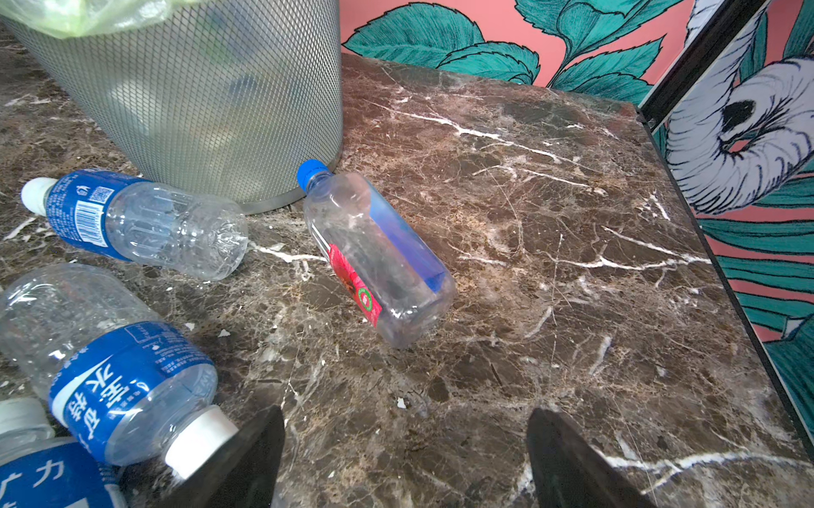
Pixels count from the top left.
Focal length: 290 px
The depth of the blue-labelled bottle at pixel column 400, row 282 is 193 millimeters.
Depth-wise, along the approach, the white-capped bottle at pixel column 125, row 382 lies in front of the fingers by 47 millimeters.
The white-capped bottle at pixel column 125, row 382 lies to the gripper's left.
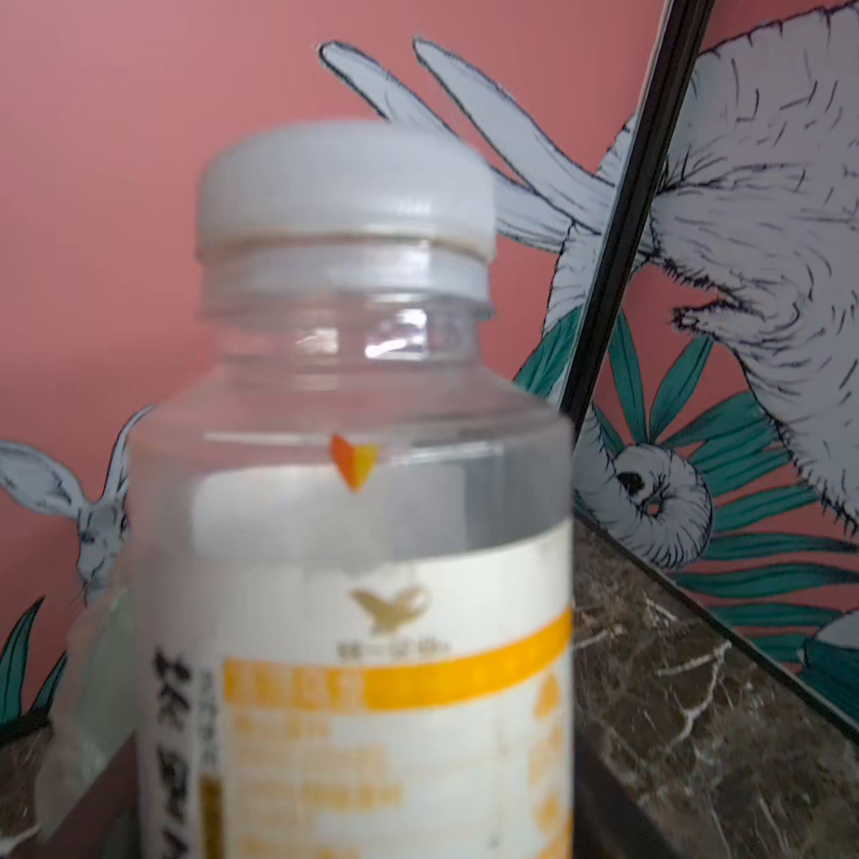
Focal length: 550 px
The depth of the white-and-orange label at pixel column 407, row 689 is 62 millimeters.
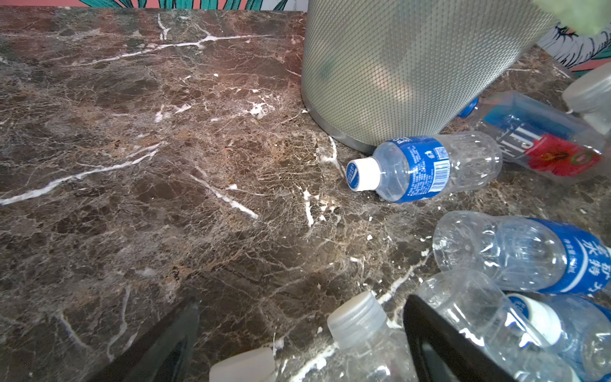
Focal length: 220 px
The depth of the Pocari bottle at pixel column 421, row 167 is 199 millimeters.
